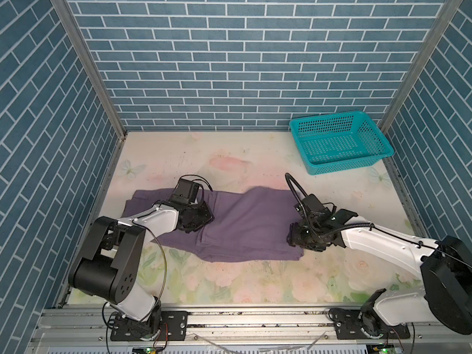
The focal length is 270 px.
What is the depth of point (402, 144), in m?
1.131
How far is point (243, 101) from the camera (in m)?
1.139
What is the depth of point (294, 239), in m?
0.784
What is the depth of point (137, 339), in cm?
72.8
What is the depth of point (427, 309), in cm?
49.6
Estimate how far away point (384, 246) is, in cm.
52.2
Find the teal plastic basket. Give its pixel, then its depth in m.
(329, 142), 1.199 m
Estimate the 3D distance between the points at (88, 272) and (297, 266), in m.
0.612
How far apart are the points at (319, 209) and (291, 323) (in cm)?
34.9
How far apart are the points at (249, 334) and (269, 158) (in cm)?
64.1
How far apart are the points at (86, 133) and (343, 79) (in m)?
0.992
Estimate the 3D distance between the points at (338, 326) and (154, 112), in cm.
102.6
